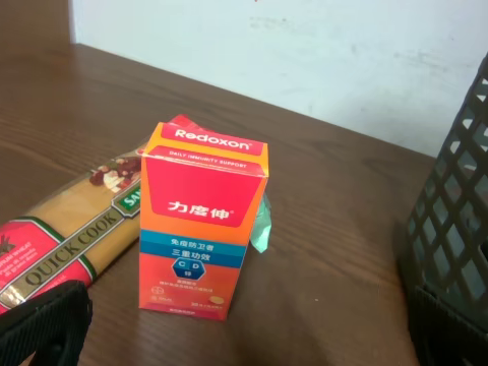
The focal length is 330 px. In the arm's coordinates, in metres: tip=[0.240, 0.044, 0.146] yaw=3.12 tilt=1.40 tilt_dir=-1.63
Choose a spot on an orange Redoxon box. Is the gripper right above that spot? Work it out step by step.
Orange Redoxon box: at (204, 172)
Where the gripper would land: below the picture
Error right in the picture: about -0.019 m
Error up in the picture: about 0.090 m
Picture right, in the arm's axes = (cos(yaw), sin(yaw)) = (cos(3.12), sin(3.12)) = (-1.000, 0.022)
Picture up, in the arm's axes = (-sin(yaw), cos(yaw)) = (-0.022, -1.000)
Move = error right * picture right + error up * picture up = -0.019 * (-1.000, 0.022) + 0.090 * (-0.022, -1.000) = (0.017, -0.090) m
Goal = tip + move = (0.240, 0.044) + (0.017, -0.090) = (0.257, -0.046) m
Length of the move = sqrt(0.017^2 + (-0.090)^2) = 0.092 m
Lined up (within 0.02 m)? 0.092 >= 0.02, so no
